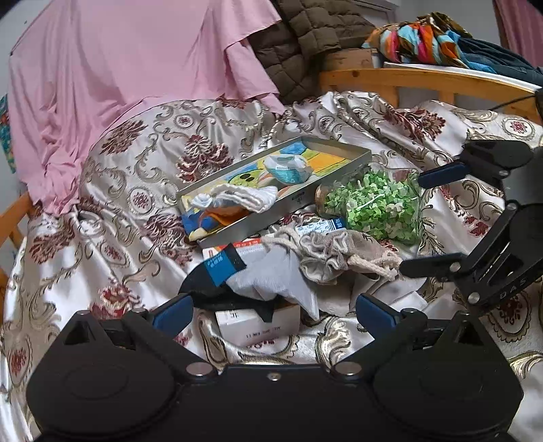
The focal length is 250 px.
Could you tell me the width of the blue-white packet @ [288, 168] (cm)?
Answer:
5.4 cm
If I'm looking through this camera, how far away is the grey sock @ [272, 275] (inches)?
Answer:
Depth: 7.5 in.
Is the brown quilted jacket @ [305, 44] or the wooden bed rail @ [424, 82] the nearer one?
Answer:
The nearer one is the wooden bed rail.
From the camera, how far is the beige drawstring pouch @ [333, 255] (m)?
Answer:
Roughly 0.192 m from the viewpoint.
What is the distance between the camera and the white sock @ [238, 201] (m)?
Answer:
About 0.351 m.
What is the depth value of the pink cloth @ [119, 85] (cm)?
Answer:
75.2 cm from the camera.
